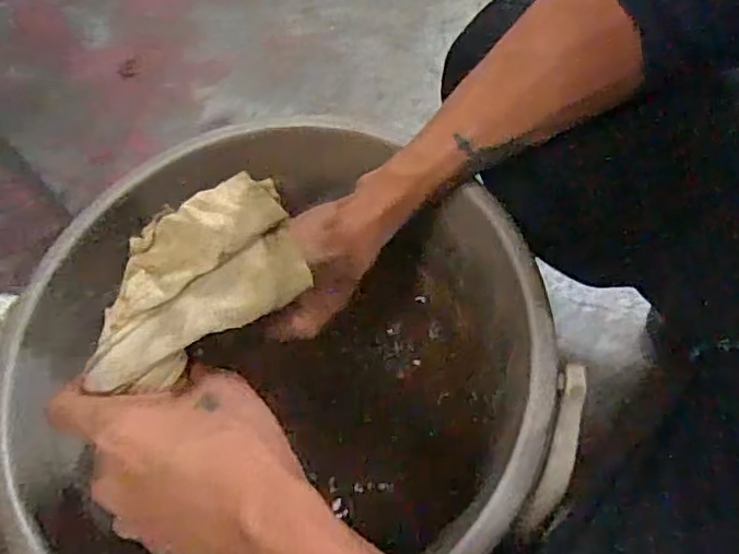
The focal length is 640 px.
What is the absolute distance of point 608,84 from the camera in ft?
1.06

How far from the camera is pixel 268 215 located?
1.058ft

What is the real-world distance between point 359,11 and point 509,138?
1.923 feet

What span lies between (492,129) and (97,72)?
0.70 m

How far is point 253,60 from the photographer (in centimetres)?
85.1

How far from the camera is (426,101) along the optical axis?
80.4 centimetres

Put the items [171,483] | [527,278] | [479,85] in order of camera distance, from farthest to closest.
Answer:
[527,278]
[479,85]
[171,483]

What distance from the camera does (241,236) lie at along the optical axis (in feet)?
1.04

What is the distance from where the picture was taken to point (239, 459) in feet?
1.03

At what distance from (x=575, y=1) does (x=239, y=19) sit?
2.187 ft

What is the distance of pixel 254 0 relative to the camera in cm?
88.3

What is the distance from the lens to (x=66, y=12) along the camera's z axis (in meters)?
0.89

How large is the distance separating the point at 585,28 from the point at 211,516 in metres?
0.29

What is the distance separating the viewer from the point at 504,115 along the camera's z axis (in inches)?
13.54

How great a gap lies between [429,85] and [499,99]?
0.49 metres

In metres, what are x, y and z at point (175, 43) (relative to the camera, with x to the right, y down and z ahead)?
(-0.258, -0.317, 0.856)

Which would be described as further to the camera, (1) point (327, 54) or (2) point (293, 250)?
(1) point (327, 54)

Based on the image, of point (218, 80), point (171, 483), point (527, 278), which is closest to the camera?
point (171, 483)

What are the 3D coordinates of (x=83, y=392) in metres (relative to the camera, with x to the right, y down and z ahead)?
(-0.139, 0.053, 0.347)

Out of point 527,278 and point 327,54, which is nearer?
point 527,278

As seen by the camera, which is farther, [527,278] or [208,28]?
[208,28]

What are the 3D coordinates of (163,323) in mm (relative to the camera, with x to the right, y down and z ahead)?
(-99, 20, 336)

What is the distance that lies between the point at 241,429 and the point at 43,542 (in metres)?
0.13
